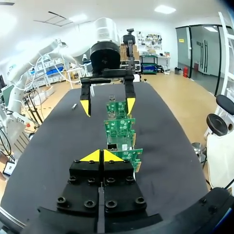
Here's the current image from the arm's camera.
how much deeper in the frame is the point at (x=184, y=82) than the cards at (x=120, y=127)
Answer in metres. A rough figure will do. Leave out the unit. 2.6
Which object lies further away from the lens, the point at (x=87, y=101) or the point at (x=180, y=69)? point at (x=180, y=69)
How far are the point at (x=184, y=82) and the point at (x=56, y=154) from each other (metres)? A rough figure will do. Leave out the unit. 3.9
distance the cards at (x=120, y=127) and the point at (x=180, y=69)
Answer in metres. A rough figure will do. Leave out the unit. 4.8
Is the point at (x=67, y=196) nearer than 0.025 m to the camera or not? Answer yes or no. no
